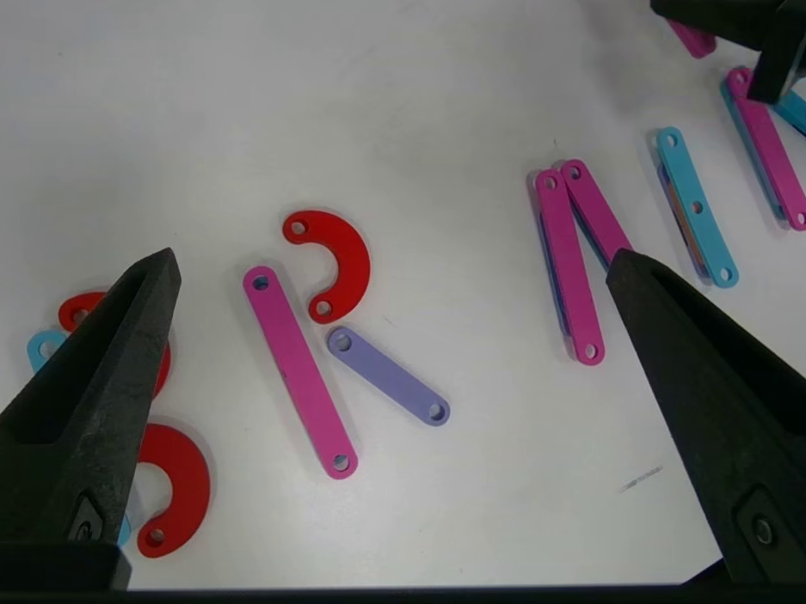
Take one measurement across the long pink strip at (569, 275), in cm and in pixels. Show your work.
Real size ≈ 12.9 cm
Opposite edges: (544, 170), (590, 364)
Size in pixels = √((590 - 544)² + (364 - 170)²) = 199 px
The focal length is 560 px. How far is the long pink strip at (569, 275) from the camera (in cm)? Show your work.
Depth = focal length × real size / size in pixels = 560 × 12.9 / 199 = 36.3 cm
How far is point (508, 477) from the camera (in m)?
0.346
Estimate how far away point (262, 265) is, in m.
0.330
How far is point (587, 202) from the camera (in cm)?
36.7
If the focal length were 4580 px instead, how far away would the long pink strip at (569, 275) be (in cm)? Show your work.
Depth = focal length × real size / size in pixels = 4580 × 12.9 / 199 = 296.9 cm
